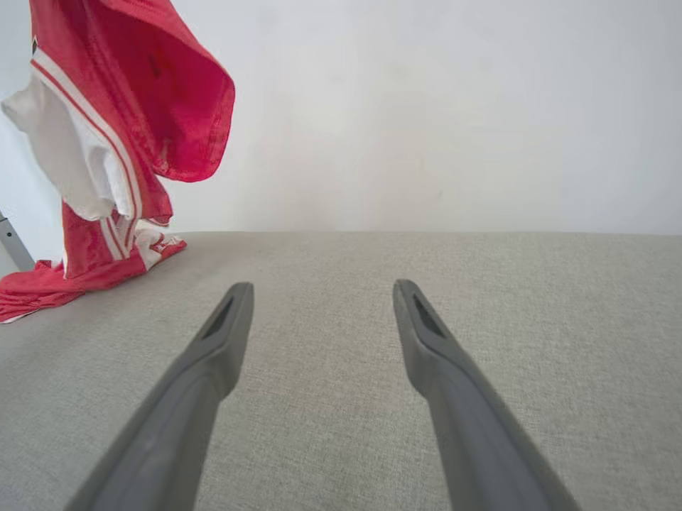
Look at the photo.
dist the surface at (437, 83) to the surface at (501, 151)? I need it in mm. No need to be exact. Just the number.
144
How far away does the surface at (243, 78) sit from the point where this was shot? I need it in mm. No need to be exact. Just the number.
626
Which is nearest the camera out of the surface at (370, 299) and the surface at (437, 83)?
surface at (370, 299)
